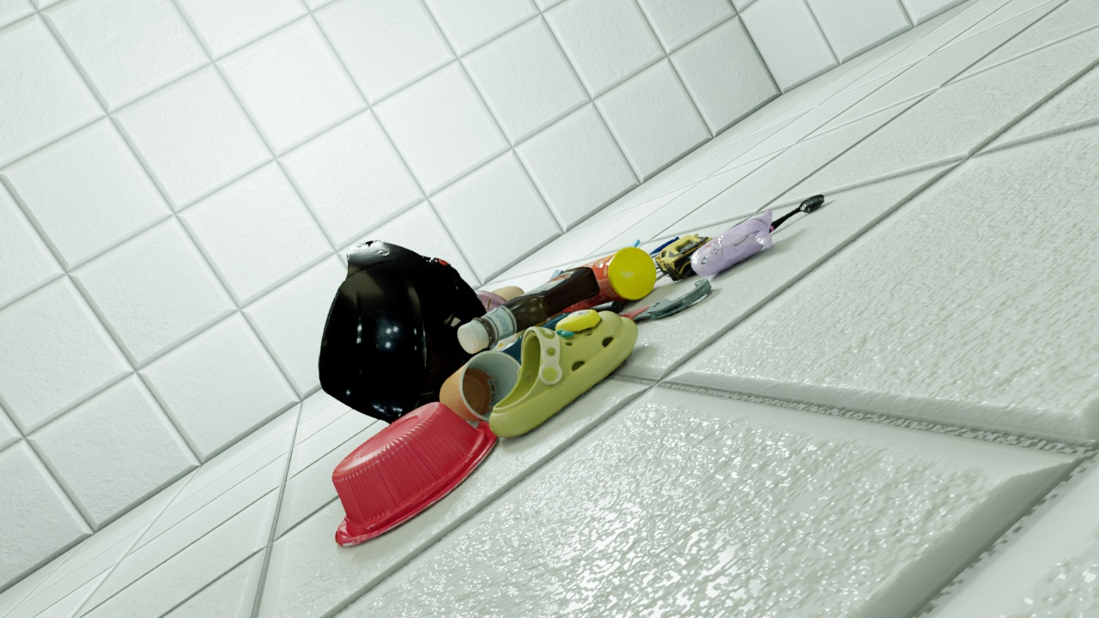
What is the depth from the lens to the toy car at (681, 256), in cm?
106.4
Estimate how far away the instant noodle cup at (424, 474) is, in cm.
80.8
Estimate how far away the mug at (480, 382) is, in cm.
91.3
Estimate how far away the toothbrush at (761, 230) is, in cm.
97.4
